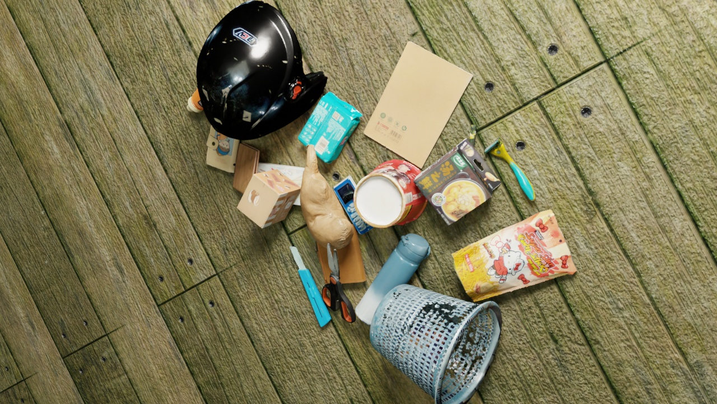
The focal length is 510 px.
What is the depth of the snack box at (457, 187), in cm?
98.5
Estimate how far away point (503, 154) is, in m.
0.949
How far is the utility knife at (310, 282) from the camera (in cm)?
120.6
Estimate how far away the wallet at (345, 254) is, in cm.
115.0
